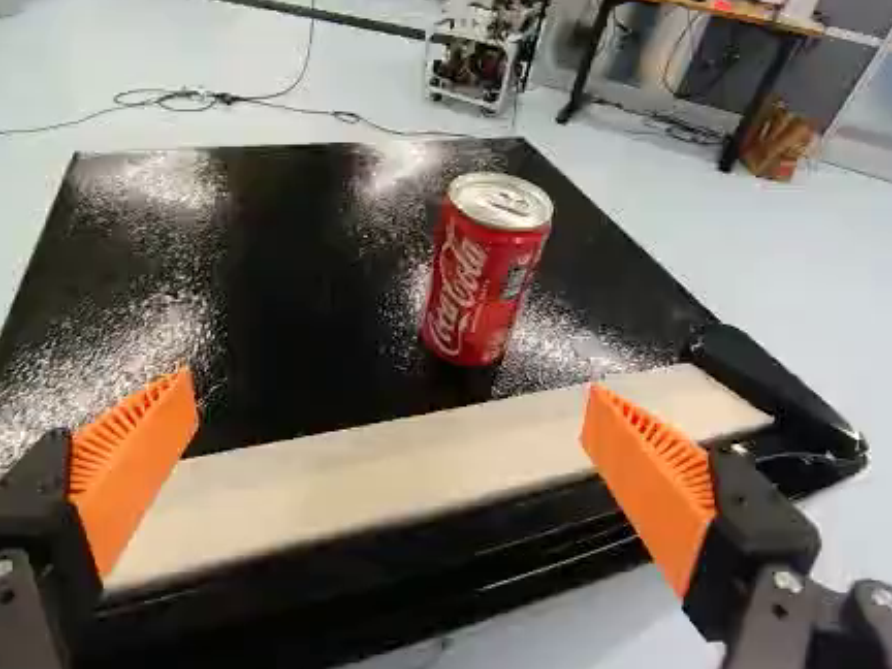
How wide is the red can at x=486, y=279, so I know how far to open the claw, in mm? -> roughly 52 mm
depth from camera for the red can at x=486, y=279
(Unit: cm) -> Estimated at 25.3 cm.
